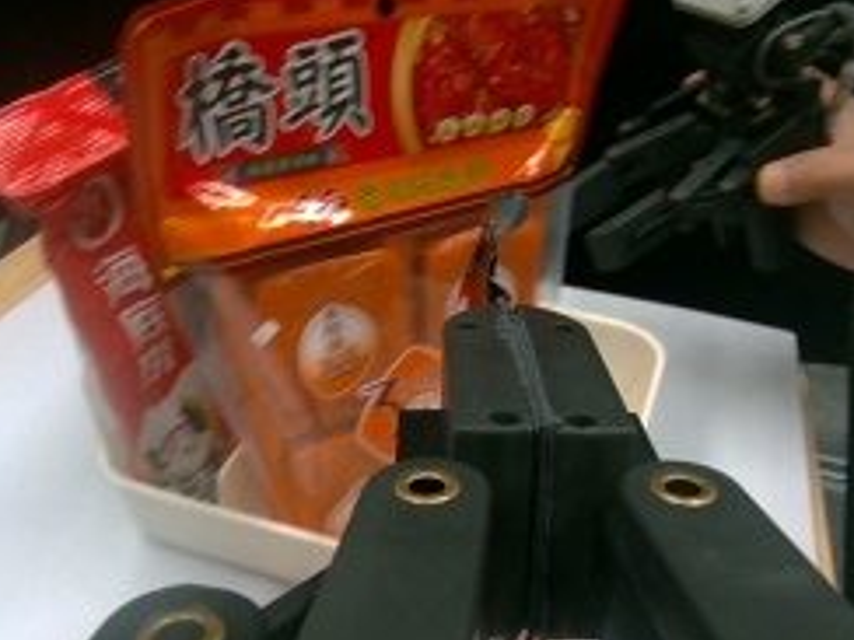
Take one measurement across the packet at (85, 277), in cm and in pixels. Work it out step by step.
Real size ≈ 15.4 cm
Endpoints: (29, 96), (148, 480)
Size in pixels = √((148 - 29)² + (480 - 96)²) = 402 px
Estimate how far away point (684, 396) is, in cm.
47.0
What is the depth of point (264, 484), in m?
0.319
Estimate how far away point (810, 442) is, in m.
0.447
